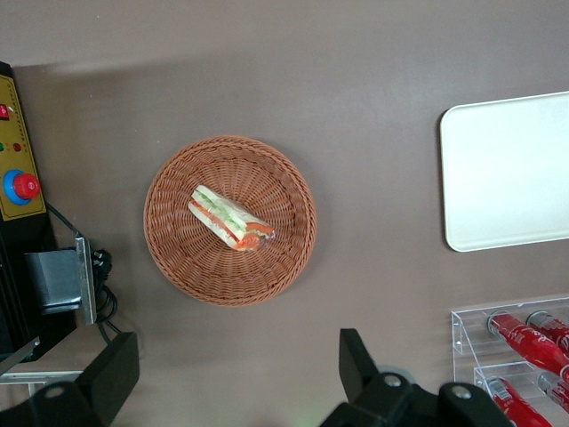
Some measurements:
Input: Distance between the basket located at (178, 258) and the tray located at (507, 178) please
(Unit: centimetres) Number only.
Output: 61.6
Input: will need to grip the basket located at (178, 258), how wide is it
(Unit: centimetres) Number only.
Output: 28.9
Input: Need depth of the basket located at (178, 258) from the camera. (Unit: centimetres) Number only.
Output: 61.9
